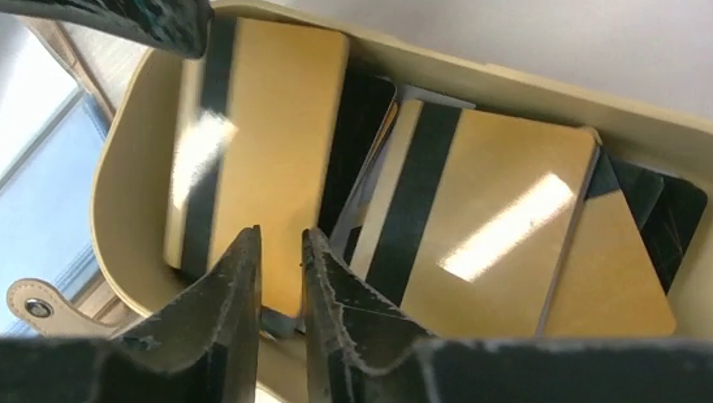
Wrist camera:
Q: Does the camera see the point at (x=335, y=66) at a greater distance than the point at (x=405, y=342)?
A: Yep
Q: How far from the camera would you say the point at (x=1, y=0) is?
A: 10.0 cm
Q: Please compute the straight-line distance between the point at (x=27, y=169) and the point at (x=1, y=0).
A: 15.7 cm
Q: How far does the point at (x=335, y=66) sit from the point at (x=405, y=342)?
A: 11.1 cm
Q: Of the point at (x=292, y=155) and the point at (x=27, y=169), which has the smaller depth?
A: The point at (x=292, y=155)
Q: whats closer to the camera the point at (x=389, y=107) or the point at (x=96, y=81)
A: The point at (x=389, y=107)
